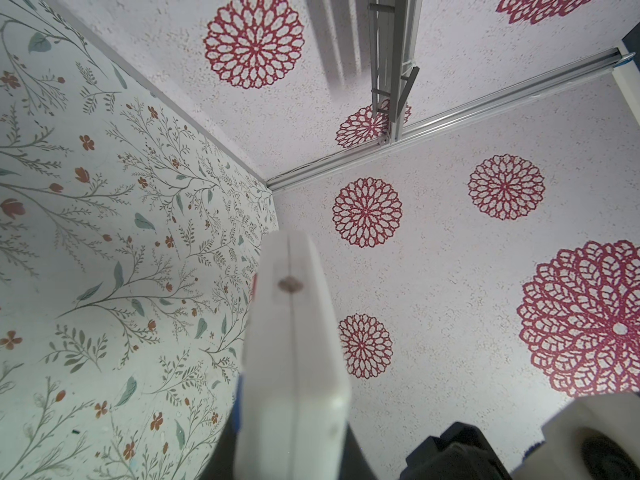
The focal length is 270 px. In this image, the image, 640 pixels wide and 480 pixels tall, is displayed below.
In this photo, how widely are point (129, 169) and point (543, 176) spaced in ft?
3.090

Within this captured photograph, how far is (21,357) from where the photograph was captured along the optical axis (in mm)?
174

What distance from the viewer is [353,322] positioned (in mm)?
832

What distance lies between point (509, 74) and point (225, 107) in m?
0.704

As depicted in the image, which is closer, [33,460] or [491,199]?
[33,460]

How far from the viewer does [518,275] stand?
760mm

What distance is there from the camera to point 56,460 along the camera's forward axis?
0.182m

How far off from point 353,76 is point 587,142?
0.632 m

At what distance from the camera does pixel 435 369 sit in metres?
0.772

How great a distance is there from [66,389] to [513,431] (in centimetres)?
91.1

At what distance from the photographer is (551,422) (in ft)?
0.393

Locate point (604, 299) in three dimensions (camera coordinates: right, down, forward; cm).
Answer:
(65.9, 12.8, 71.8)

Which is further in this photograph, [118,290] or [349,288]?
[349,288]

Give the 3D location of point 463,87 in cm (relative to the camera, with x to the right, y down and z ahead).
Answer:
(35.7, -36.1, 72.5)

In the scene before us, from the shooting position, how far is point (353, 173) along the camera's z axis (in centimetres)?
88.7

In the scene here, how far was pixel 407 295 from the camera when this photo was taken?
81.1 centimetres

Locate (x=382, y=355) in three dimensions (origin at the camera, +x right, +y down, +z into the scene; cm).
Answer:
(17.4, 31.0, 80.3)

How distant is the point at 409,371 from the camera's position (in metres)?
0.784

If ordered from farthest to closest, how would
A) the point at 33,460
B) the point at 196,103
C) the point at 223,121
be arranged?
the point at 223,121 → the point at 196,103 → the point at 33,460

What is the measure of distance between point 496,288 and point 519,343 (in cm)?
13.2

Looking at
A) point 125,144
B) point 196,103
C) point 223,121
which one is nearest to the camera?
point 125,144

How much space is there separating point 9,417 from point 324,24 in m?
0.582

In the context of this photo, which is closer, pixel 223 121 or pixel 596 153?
pixel 223 121
